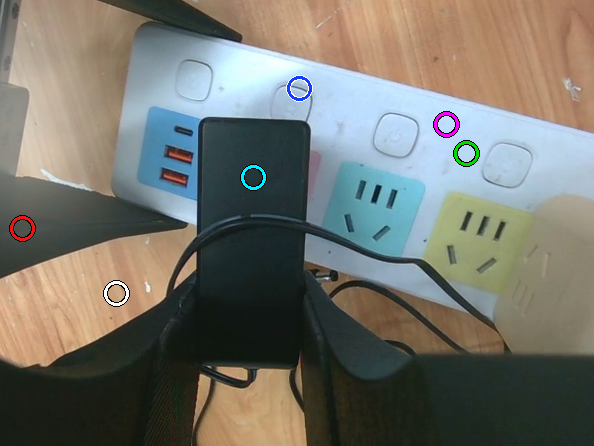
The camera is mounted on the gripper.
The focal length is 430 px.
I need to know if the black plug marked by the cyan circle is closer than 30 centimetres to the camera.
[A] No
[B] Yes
B
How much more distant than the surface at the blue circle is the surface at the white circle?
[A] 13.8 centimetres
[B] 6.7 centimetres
B
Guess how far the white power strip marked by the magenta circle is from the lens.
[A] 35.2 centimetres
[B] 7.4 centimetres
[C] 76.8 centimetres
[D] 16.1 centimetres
D
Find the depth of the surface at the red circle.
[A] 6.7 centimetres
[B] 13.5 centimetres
B
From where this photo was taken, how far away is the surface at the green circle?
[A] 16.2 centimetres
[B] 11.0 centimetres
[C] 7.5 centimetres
A
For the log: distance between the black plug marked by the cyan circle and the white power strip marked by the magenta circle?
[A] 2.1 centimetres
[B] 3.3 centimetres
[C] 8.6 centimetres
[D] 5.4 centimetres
C
